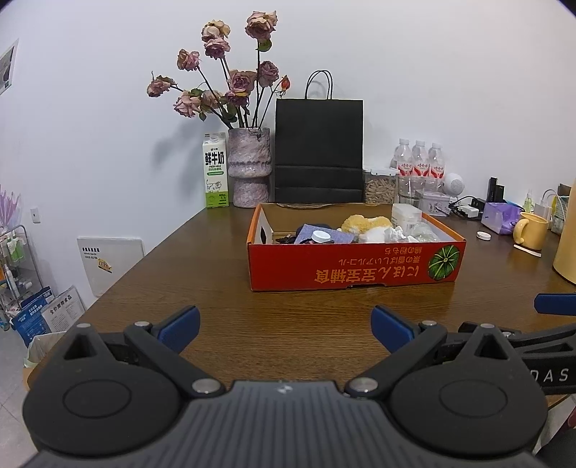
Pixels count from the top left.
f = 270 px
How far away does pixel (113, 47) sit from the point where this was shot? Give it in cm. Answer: Along the camera's viewing axis, pixel (113, 47) is 72.7 cm out.
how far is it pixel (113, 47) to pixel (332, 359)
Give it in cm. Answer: The Euclidean distance from pixel (113, 47) to pixel (332, 359) measures 129.6 cm.
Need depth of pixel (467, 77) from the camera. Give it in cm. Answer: From the lens, pixel (467, 77) is about 68.7 cm away.
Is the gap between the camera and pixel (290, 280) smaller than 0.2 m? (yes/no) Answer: No.
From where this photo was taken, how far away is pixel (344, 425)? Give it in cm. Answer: From the lens, pixel (344, 425) is about 4.5 cm away.
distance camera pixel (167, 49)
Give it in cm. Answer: Measured from the camera, pixel (167, 49) is 74.3 cm away.
